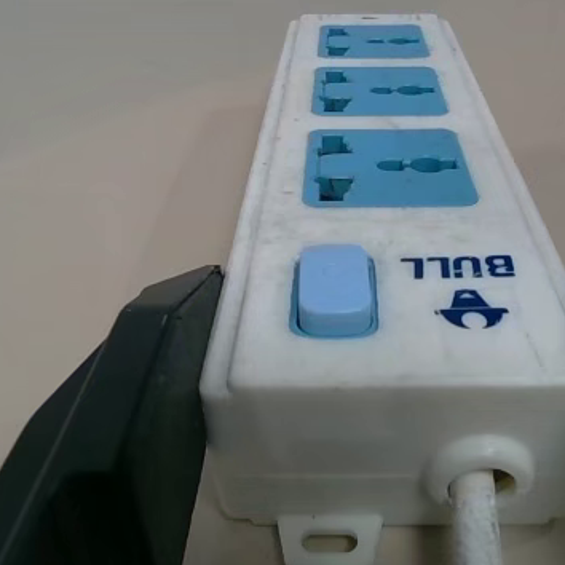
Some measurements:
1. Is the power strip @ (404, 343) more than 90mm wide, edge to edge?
no
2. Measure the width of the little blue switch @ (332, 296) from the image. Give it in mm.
12mm
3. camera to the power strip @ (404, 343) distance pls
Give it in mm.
88mm
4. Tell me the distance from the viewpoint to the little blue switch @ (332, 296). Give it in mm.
91mm
